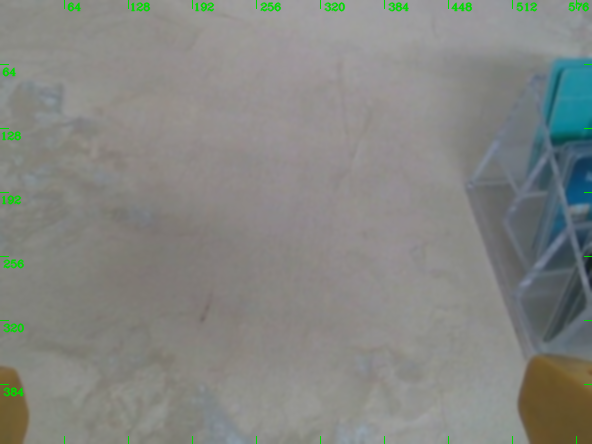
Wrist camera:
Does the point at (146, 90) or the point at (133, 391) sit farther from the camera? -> the point at (146, 90)
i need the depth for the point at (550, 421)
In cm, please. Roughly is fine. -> 9 cm
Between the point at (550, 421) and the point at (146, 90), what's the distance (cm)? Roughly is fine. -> 23 cm
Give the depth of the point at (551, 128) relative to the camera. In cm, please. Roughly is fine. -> 23 cm
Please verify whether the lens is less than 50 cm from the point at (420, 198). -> yes
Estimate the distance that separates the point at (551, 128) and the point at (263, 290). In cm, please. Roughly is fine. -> 15 cm
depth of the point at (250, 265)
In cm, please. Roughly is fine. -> 23 cm
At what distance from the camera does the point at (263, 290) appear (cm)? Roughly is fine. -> 23 cm
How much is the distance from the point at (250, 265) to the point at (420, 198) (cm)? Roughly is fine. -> 10 cm
